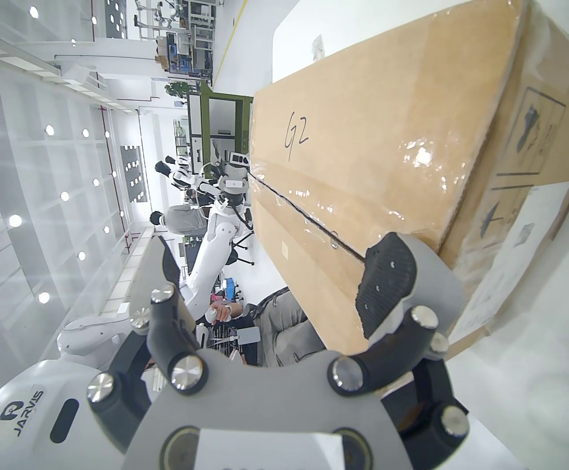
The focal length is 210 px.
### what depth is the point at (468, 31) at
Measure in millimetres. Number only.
69

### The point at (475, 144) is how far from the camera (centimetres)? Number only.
7.2

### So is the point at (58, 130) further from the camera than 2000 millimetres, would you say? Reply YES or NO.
YES

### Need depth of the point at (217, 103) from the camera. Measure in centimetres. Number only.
169.0

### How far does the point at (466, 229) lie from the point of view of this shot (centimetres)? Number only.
8.0

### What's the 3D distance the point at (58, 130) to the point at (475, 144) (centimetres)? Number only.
685.9

